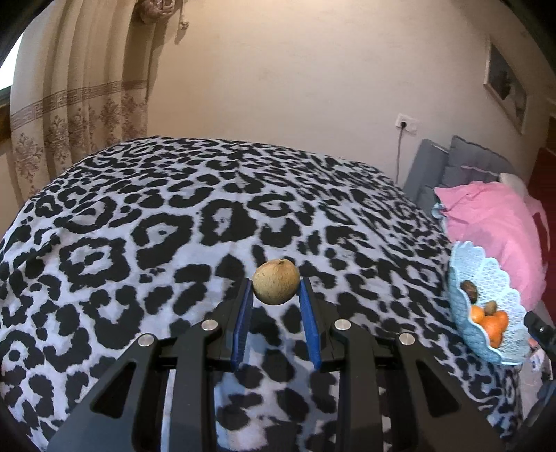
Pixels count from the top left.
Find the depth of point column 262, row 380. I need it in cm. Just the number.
12

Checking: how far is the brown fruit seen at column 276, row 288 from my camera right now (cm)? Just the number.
11

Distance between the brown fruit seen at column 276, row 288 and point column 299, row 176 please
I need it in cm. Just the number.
30

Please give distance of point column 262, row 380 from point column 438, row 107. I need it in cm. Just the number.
166

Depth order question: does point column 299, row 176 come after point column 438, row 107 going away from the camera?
no

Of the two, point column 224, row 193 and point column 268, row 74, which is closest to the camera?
point column 224, row 193

